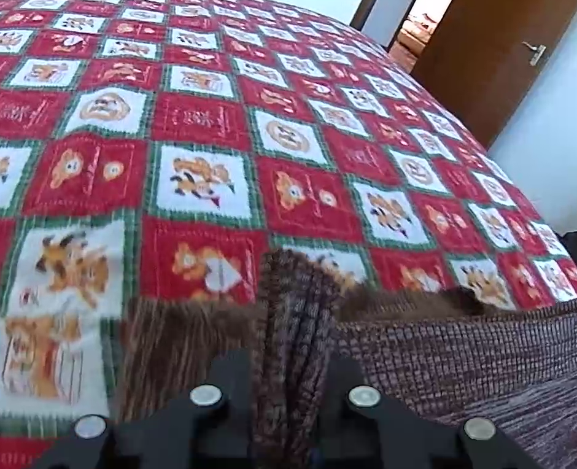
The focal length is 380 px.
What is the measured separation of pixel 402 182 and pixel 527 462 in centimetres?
40.3

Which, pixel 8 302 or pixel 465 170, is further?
pixel 465 170

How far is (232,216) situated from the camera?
281 mm

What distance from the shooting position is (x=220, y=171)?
0.31 m

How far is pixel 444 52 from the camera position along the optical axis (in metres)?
2.33

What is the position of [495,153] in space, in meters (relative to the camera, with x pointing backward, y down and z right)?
(-2.106, -0.511, 1.321)

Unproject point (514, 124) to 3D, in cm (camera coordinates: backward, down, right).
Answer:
(-195.6, -67.7, 140.0)

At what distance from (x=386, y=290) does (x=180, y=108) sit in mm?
261

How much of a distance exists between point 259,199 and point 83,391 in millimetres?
199

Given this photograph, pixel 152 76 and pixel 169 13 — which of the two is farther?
pixel 169 13

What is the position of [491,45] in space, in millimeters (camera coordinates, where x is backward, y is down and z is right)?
(-1952, -1215, 1322)

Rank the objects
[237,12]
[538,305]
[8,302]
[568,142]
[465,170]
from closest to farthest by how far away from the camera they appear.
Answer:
[8,302] → [538,305] → [465,170] → [237,12] → [568,142]

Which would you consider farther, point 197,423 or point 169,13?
point 169,13

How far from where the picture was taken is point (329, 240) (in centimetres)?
30.9

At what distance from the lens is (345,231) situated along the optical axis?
0.32 metres

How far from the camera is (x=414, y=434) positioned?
0.07 metres

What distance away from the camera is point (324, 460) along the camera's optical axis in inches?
2.57

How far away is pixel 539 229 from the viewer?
52.7 cm

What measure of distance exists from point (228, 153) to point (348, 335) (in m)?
0.22

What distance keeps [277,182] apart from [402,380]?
0.21 meters

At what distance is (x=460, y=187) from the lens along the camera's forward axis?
487 millimetres

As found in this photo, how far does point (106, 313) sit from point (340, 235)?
0.20 metres

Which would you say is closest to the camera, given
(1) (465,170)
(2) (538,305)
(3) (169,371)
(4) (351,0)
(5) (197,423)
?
(5) (197,423)
